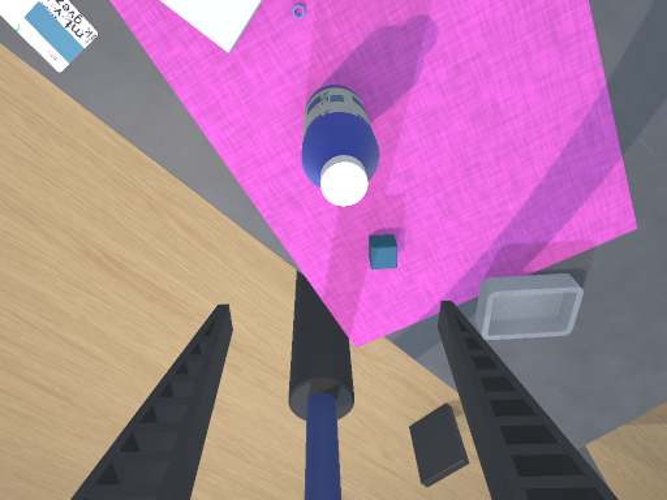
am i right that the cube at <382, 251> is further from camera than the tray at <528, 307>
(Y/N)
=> N.
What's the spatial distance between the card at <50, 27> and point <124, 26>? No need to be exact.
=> 6cm.
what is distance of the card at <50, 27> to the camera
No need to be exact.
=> 38cm.
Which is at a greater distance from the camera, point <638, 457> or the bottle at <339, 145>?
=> Point <638, 457>.
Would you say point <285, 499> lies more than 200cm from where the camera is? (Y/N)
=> Y.
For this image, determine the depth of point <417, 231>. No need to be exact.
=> 50cm.
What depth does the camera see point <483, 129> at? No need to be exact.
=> 44cm.
